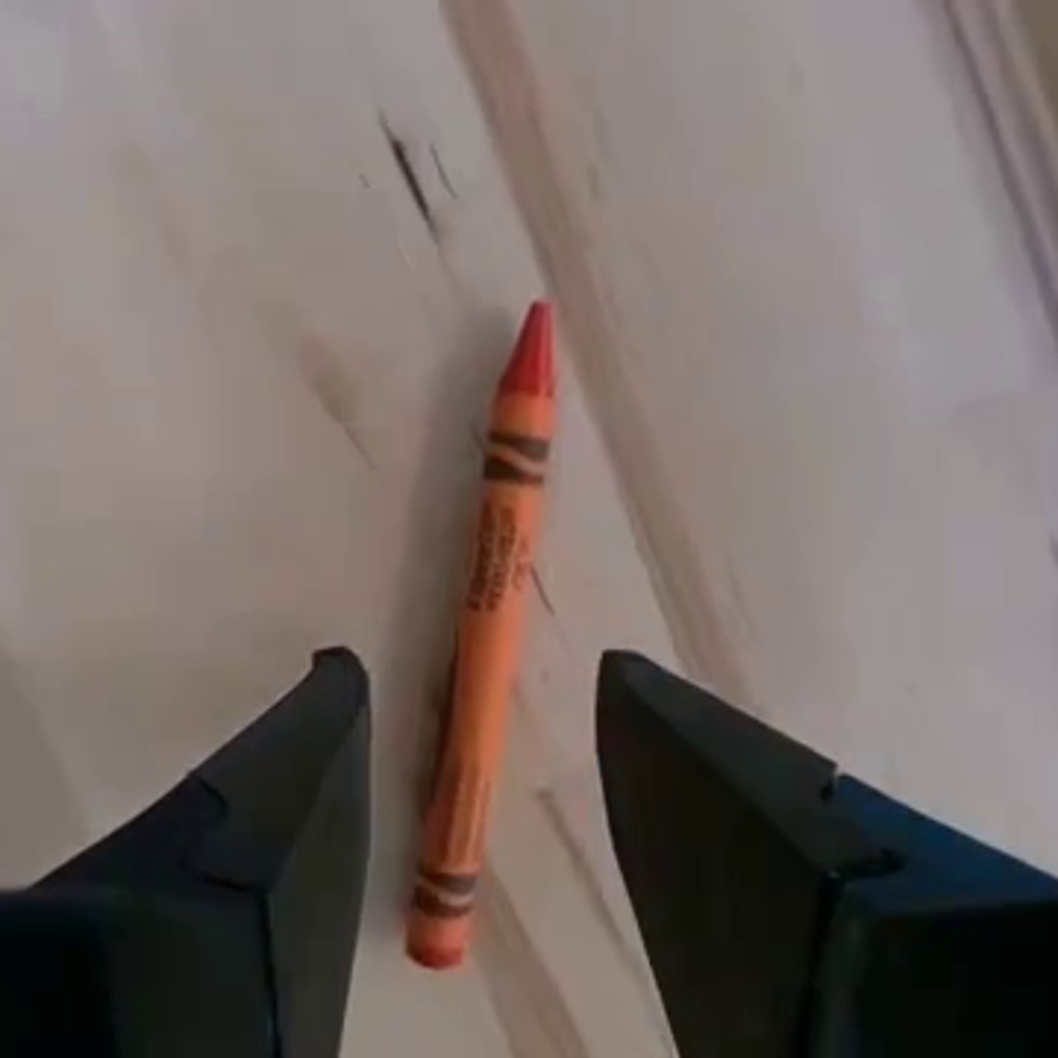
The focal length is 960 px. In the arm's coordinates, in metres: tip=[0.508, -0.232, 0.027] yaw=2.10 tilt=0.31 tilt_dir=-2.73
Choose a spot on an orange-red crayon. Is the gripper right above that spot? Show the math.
Orange-red crayon: pixel (486, 559)
Spot straight below the gripper: (484, 661)
Error right in the image ≈ 0.000 m
Error up in the image ≈ 0.014 m
Image right, in the arm's axes = (cos(yaw), sin(yaw)) = (cos(2.10), sin(2.10)) = (-0.505, 0.863)
Image up, in the arm's axes = (-sin(yaw), cos(yaw)) = (-0.863, -0.505)
Move = error right * image right + error up * image up = 0.000 * (-0.505, 0.863) + 0.014 * (-0.863, -0.505) = (-0.012, -0.007) m
Goal = tip + move = (0.508, -0.232) + (-0.012, -0.007) = (0.496, -0.239) m
Length of the move = sqrt((-0.012)^2 + (-0.007)^2) = 0.014 m
Lined up (within 0.02 m)? 0.014 < 0.02, so yes
